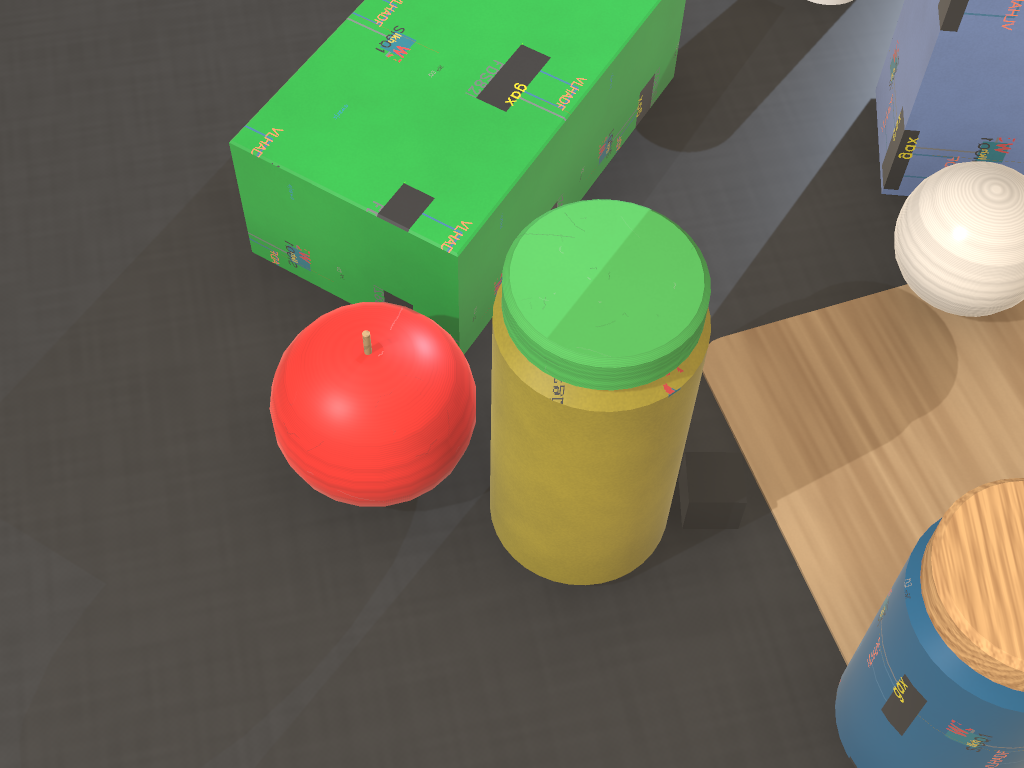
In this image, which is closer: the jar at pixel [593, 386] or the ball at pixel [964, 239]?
Closer: the jar
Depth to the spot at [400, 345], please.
Close to 471 mm.
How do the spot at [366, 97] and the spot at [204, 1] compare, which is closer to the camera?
The spot at [366, 97] is nearer.
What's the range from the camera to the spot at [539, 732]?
It's 468 mm away.
